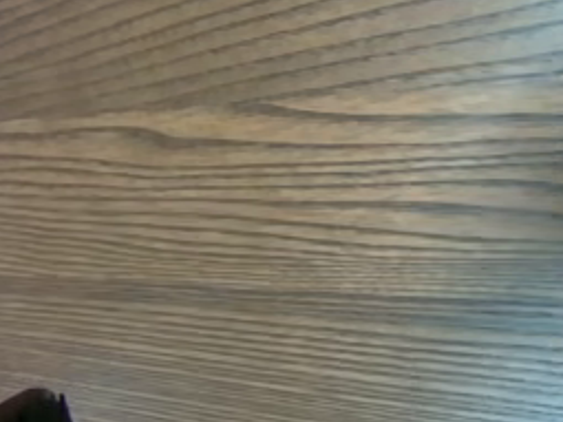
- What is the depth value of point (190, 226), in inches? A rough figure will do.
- Depth: 12 inches.
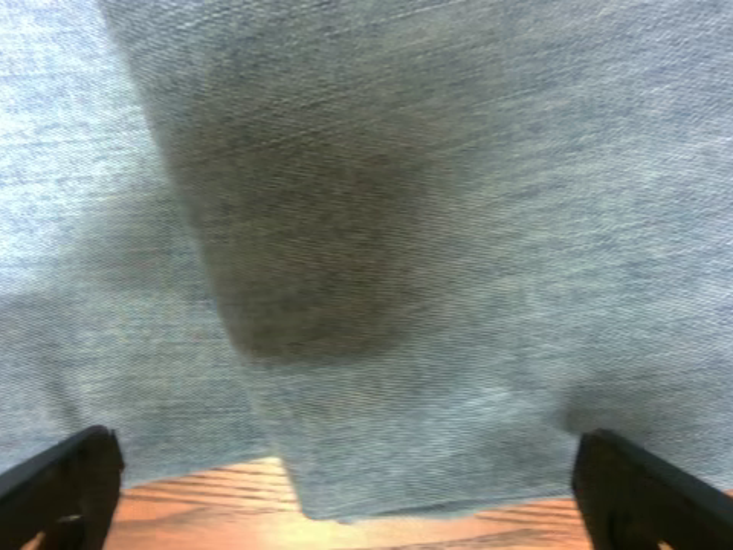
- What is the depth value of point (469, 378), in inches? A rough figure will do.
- Depth: 5 inches.
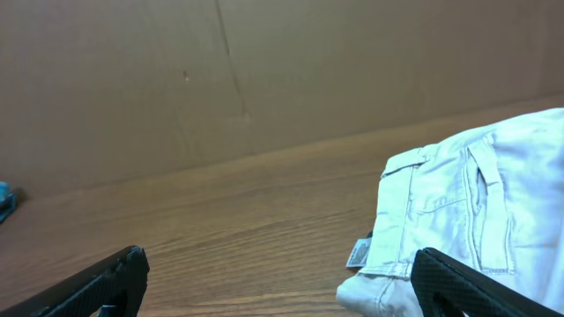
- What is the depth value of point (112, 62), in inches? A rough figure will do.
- Depth: 23 inches.
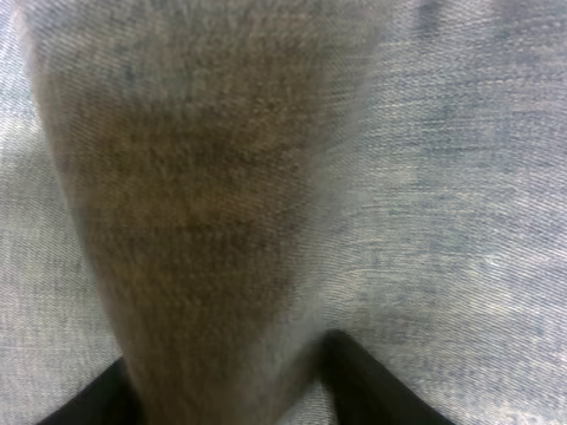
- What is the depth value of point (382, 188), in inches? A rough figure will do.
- Depth: 4 inches.
